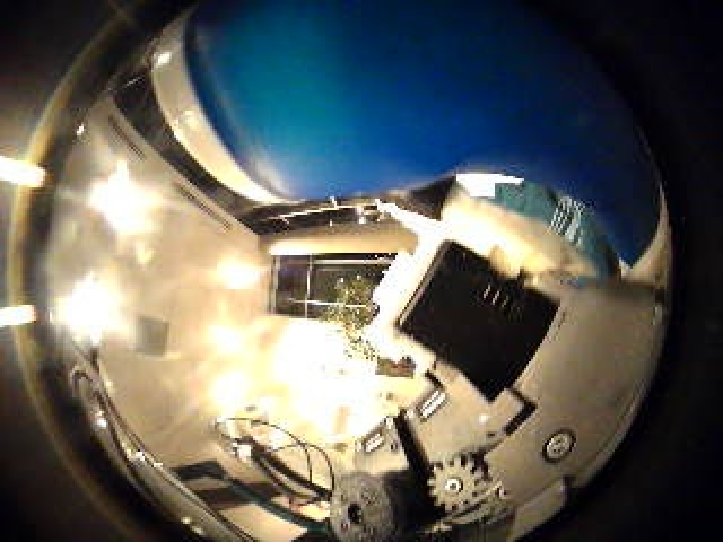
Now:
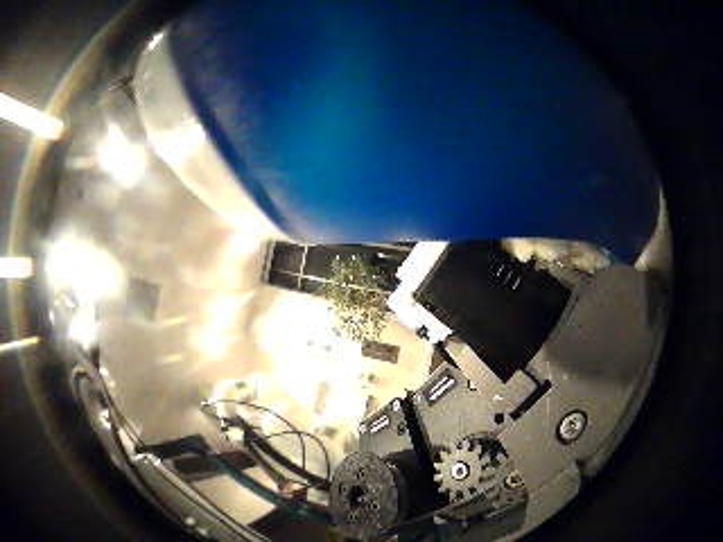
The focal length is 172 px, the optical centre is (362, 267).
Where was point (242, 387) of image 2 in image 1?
[253, 409]
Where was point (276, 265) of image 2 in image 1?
[281, 294]
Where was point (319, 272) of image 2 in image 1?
[324, 296]
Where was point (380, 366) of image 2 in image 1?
[399, 385]
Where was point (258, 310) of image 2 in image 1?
[266, 338]
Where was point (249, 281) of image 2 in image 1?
[255, 311]
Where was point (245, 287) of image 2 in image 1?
[251, 318]
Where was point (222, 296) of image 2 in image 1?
[230, 328]
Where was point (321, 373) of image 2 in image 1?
[335, 395]
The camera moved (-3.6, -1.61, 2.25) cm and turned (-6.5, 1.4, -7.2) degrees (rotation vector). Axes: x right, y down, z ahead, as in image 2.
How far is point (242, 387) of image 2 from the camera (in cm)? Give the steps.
In image 1: (253, 409)
Lens distortion: too large to triangulate
Depth ~ 35.6 cm
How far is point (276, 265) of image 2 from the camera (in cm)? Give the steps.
In image 1: (281, 294)
Lens distortion: small
Corrected for the turn = (281, 294) rotated by (6.5, -1.4, 7.2) degrees = (275, 264)
Parallax in x = 275 - 276 = -1 px, too small to triangulate
Depth ~ 348.0 cm
